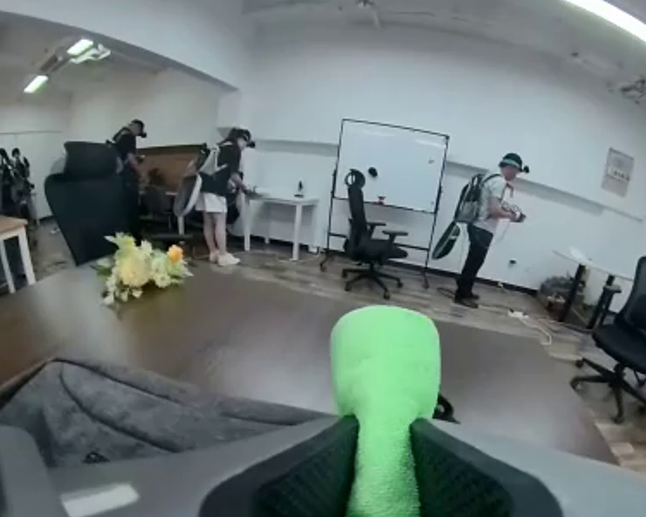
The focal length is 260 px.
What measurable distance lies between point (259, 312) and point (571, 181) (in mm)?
3591

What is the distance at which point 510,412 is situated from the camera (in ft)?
0.793

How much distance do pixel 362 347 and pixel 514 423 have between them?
293 mm

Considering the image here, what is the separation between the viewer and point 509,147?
2.413 metres

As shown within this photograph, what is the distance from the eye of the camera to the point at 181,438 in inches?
6.79

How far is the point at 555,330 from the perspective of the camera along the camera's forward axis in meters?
1.810

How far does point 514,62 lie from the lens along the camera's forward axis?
2.148 meters

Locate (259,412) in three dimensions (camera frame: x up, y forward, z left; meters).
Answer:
(-0.121, 0.191, 0.056)

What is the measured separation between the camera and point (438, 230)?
9.801 ft

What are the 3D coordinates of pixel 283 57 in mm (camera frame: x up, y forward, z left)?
(2597, 3080, 623)

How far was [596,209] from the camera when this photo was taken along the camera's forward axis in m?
2.093

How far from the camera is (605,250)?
6.936ft

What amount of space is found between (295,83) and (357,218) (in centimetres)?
217.3

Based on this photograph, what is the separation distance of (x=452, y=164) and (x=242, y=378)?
10.430 ft

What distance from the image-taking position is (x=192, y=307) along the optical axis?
488 mm

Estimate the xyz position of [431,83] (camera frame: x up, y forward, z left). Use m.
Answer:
(2.068, 2.581, -1.136)

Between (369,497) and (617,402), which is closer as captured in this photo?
(369,497)

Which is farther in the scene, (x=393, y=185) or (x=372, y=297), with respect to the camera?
(x=393, y=185)

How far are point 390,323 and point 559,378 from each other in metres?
0.437

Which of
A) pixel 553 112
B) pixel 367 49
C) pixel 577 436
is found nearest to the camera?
pixel 577 436

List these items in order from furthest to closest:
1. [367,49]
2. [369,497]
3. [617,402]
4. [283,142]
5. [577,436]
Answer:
[283,142] > [367,49] > [617,402] > [577,436] > [369,497]

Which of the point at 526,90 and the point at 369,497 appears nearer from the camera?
the point at 369,497

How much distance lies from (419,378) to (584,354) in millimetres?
2620
